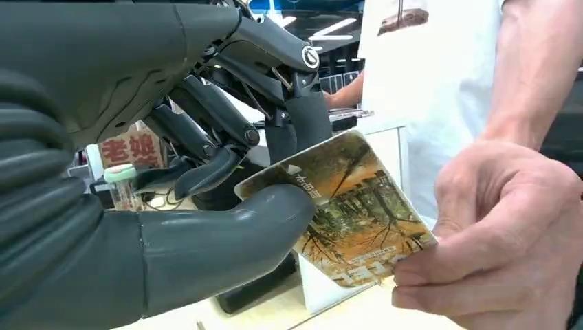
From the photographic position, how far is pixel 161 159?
1.31 meters

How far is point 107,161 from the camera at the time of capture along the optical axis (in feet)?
4.05

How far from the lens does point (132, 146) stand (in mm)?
1267

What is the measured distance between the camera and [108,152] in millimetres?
1234

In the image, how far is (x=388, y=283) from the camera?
433 mm
